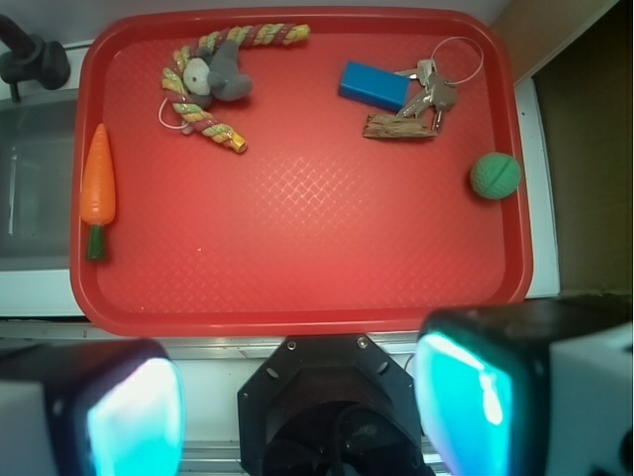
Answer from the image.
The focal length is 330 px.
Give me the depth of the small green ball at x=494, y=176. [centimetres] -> 28.7 cm
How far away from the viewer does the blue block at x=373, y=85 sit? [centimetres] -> 30.2 cm
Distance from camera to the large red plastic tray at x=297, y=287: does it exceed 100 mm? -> yes
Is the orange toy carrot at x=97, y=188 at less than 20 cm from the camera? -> no
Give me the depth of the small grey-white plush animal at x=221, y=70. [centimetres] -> 28.9 cm
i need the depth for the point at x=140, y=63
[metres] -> 0.309 m
